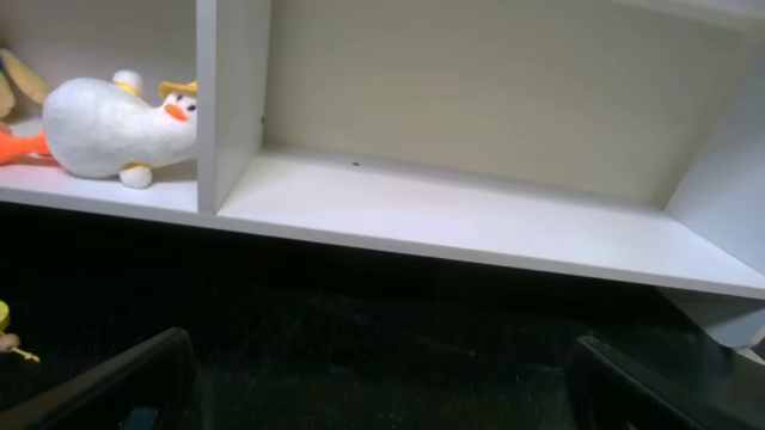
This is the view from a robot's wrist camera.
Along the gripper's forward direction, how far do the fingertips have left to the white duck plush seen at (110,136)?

Roughly 7.2 inches

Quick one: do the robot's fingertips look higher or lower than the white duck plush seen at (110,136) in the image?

Lower

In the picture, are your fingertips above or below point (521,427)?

Above

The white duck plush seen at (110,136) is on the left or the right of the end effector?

Left

